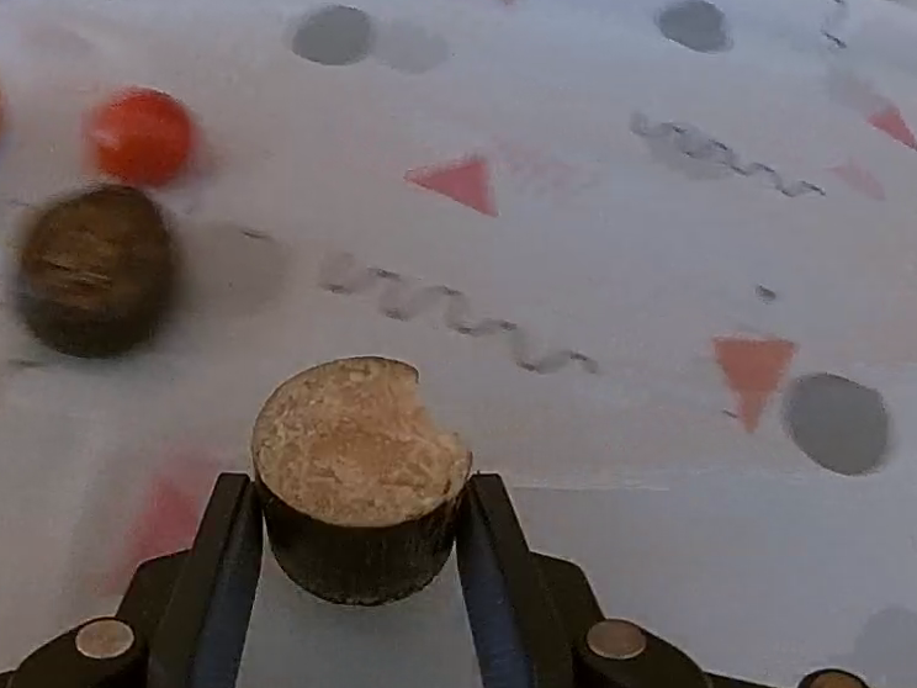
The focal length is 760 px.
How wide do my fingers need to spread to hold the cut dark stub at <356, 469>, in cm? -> about 3.0 cm
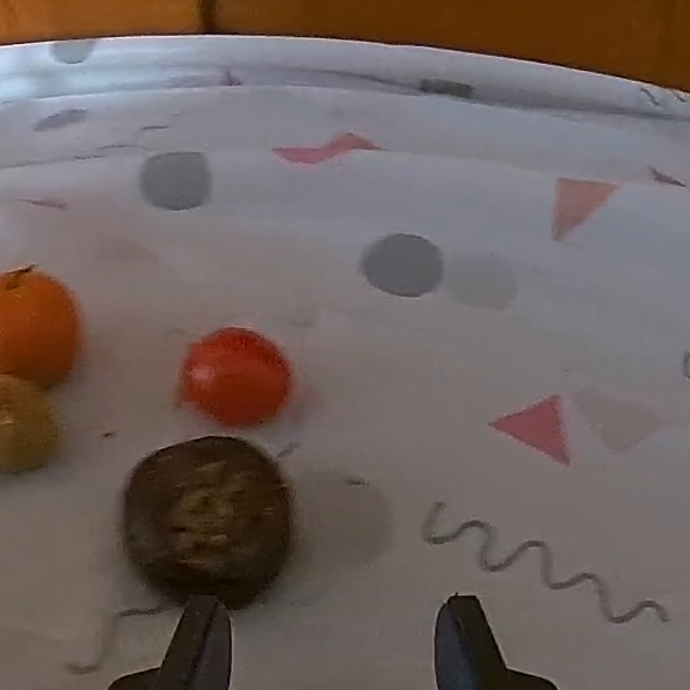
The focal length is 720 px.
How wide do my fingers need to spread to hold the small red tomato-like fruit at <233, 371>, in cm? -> about 3.1 cm
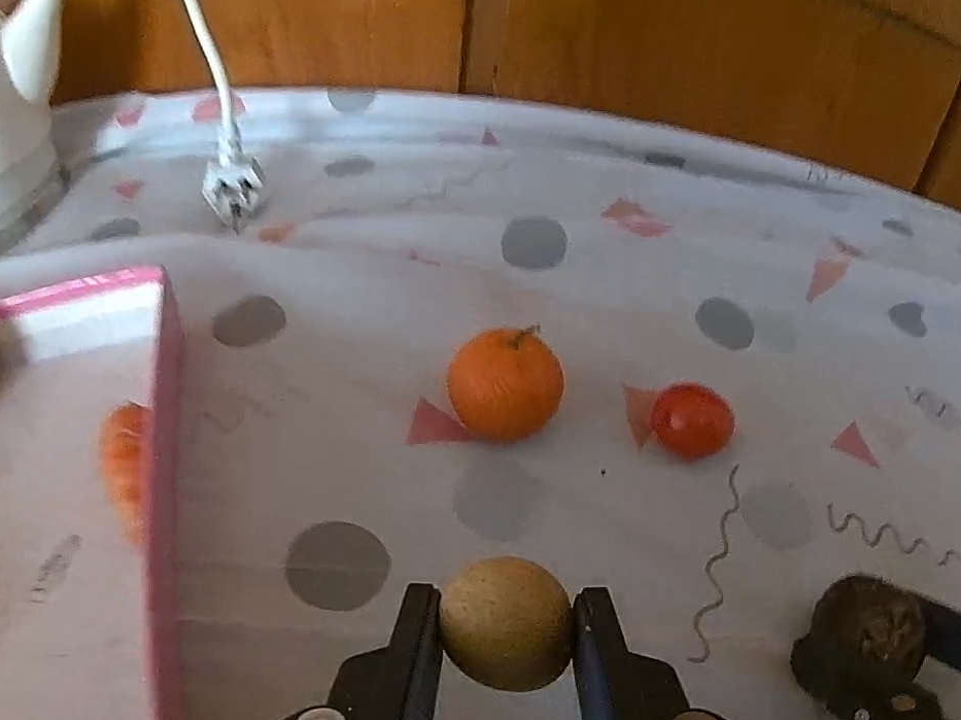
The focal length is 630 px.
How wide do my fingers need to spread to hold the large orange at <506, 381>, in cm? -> about 3.7 cm
